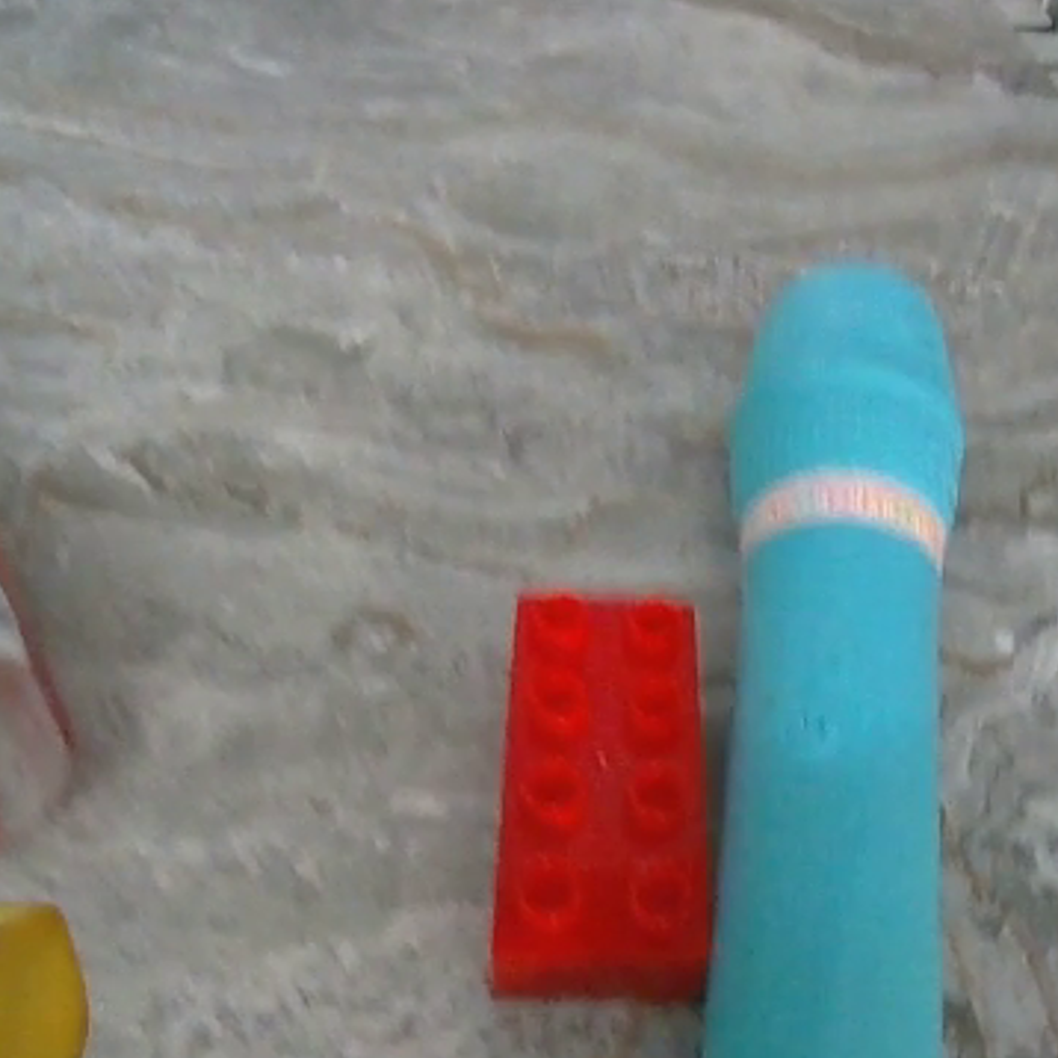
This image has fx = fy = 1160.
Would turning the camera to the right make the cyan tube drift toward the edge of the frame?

no

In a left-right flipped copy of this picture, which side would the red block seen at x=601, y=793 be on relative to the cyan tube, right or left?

right

